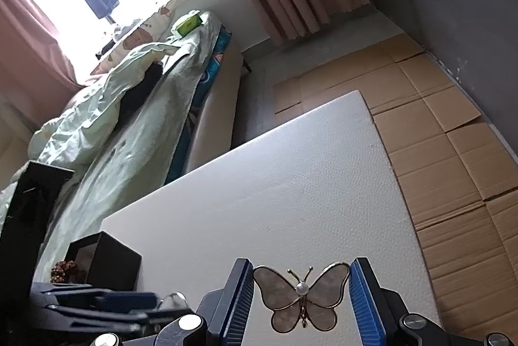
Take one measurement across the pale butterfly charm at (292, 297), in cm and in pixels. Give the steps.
Physical span ≈ 3.3 cm
Opposite edges: (262, 299), (342, 296)
Span in the image = √((342 - 262)² + (299 - 296)²) = 80 px
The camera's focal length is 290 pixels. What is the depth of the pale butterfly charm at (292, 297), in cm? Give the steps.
Distance from the camera = focal length × physical span / span in the image = 290 × 3.3 / 80 = 12.0 cm
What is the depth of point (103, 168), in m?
0.591
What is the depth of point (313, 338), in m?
0.157
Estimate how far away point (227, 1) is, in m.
1.350
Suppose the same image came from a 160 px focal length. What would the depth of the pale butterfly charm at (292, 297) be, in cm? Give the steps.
Distance from the camera = focal length × physical span / span in the image = 160 × 3.3 / 80 = 6.6 cm
